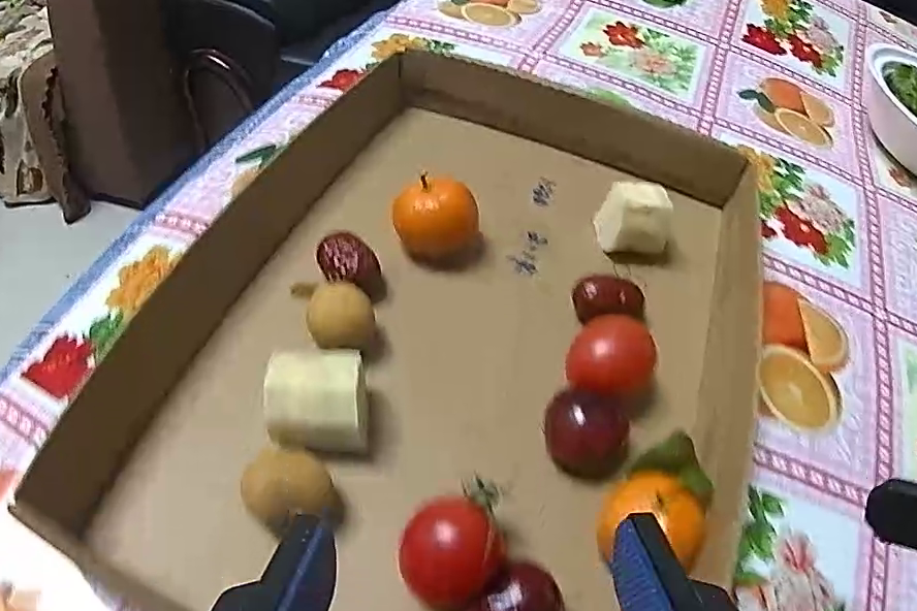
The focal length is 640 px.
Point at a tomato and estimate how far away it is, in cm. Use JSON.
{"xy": [449, 552], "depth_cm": 17.1}
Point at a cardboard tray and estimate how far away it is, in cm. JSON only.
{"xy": [741, 304], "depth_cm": 25.2}
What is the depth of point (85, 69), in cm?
107.2
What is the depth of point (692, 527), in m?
0.18
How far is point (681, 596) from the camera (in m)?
0.09
